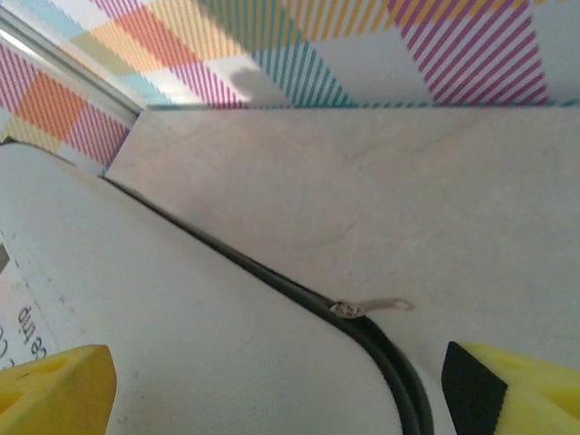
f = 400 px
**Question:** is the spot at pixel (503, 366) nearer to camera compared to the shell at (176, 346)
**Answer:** Yes

